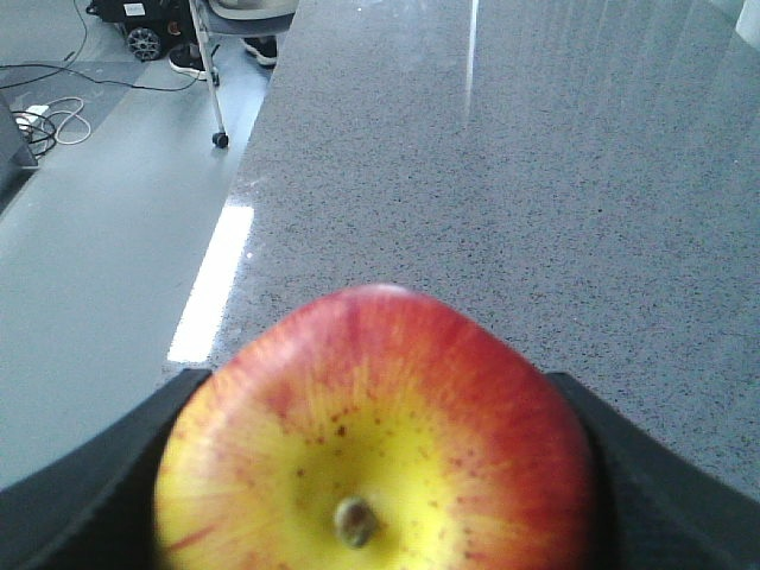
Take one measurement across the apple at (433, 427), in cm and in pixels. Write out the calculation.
Actual size ≈ 6.4 cm
Edges: (173, 427), (582, 427)
Apparent size = 582 - 173 = 409 px
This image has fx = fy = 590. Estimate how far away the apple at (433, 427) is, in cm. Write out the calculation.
Depth = focal length · actual size / apparent size = 590 · 6.4 / 409 = 9.2 cm
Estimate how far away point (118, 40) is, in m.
3.021
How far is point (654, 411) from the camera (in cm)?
41.5
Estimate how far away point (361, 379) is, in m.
0.090
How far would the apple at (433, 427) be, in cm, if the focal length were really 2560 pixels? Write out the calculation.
Depth = focal length · actual size / apparent size = 2560 · 6.4 / 409 = 40.1 cm
